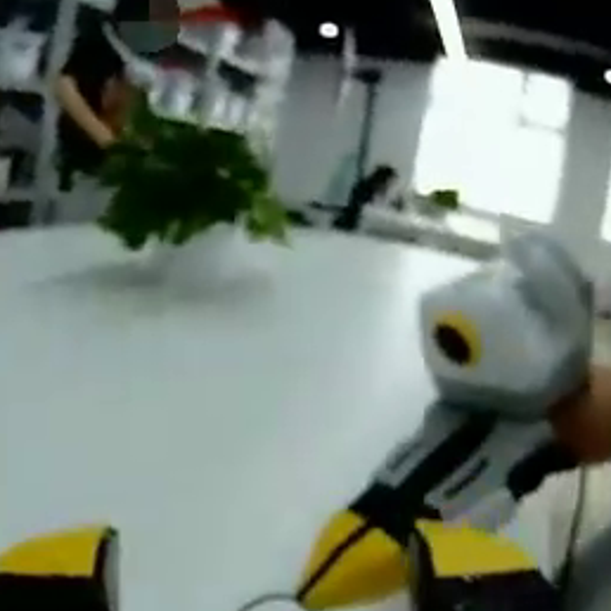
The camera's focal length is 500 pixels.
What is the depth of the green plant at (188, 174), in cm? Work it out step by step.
True size: about 27.9 cm
Edge pixels: (101, 177), (267, 172)
Size in the image = sqrt((267 - 101)^2 + (177 - 172)^2) = 166 px
Distance = focal length * true size / size in the image = 500 * 27.9 / 166 = 84.0 cm
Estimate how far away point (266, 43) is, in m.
4.15
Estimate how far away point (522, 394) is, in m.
0.20
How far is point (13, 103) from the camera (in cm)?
254.6
